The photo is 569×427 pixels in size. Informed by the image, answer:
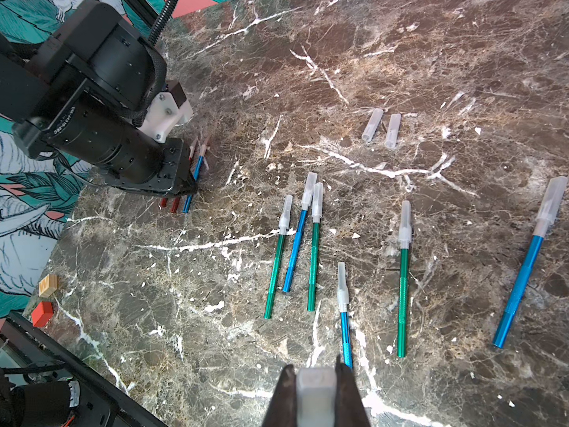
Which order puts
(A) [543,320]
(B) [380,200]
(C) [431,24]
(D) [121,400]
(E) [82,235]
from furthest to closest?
(E) [82,235] → (D) [121,400] → (C) [431,24] → (B) [380,200] → (A) [543,320]

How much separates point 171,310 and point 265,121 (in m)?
0.29

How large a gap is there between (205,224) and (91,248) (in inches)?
11.04

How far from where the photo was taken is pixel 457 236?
0.24 m

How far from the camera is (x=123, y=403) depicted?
373mm

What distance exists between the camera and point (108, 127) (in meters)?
0.28

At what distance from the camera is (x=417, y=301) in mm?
239

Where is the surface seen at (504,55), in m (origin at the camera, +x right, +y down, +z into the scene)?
(0.244, -0.164, 0.277)

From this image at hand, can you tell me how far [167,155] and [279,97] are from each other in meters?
0.19

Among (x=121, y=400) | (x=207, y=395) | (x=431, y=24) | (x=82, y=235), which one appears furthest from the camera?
(x=82, y=235)

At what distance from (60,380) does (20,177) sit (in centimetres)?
40.4

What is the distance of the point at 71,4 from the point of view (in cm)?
64.9

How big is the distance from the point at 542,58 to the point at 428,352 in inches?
11.97

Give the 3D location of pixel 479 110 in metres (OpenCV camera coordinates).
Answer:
(0.211, -0.103, 0.270)

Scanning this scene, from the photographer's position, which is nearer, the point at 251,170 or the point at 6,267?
the point at 251,170

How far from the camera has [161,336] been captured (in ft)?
1.25

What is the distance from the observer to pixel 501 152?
0.25m

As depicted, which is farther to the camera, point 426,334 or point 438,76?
point 438,76

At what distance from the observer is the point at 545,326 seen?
0.19 m

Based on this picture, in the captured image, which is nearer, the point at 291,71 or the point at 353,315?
the point at 353,315

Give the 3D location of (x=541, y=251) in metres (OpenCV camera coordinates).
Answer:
(0.221, 0.030, 0.204)

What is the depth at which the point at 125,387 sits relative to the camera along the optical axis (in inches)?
15.05

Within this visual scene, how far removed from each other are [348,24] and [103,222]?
0.55 meters
